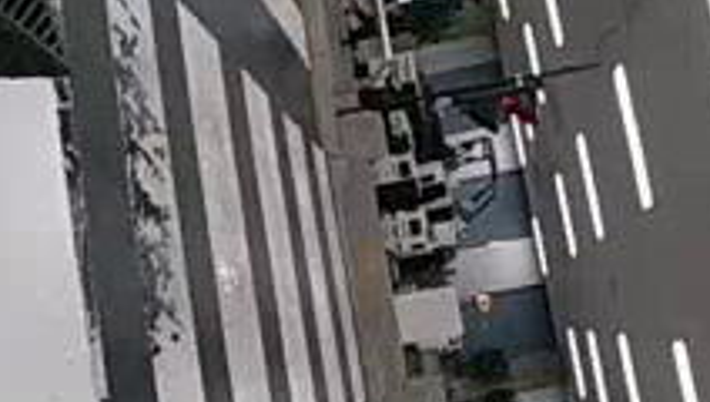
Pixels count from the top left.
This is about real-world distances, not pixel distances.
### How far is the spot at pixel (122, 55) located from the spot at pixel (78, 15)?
0.29 m

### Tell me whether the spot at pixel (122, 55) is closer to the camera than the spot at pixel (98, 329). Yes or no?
no

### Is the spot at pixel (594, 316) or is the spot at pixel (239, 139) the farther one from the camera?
the spot at pixel (594, 316)

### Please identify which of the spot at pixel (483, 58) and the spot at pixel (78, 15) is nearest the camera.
the spot at pixel (78, 15)

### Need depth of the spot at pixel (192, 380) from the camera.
2.70 m

